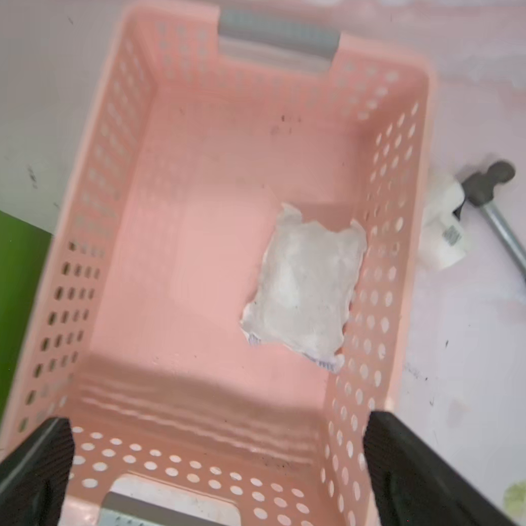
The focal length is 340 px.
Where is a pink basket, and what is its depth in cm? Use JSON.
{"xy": [217, 136], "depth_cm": 30.1}
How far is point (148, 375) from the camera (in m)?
0.274
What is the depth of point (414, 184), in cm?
21.8
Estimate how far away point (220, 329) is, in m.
0.278
